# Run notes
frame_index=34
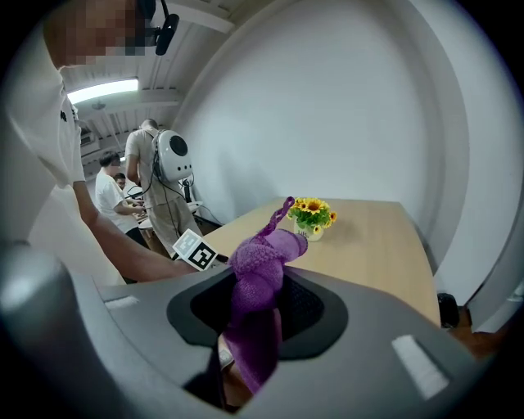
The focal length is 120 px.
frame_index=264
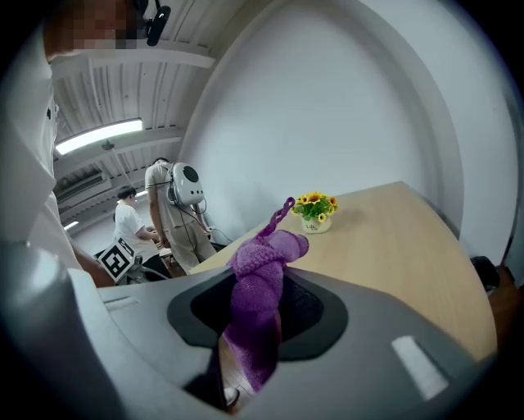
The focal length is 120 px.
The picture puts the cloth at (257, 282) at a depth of 8 centimetres.
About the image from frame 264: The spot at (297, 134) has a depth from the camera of 86 centimetres.
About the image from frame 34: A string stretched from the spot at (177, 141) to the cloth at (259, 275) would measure 116 centimetres.
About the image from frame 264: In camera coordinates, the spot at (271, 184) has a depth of 121 centimetres.
